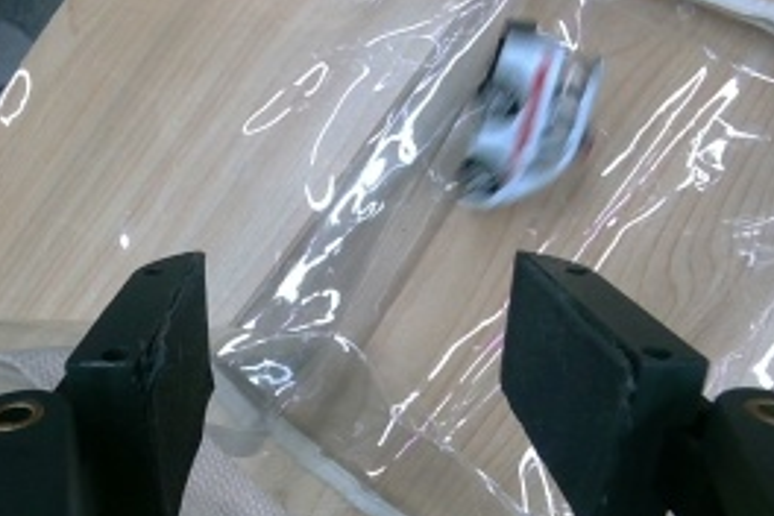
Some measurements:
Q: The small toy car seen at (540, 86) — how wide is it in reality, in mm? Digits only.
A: 43
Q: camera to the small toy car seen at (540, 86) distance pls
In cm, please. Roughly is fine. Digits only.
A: 24
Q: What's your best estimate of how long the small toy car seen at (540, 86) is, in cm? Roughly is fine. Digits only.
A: 6
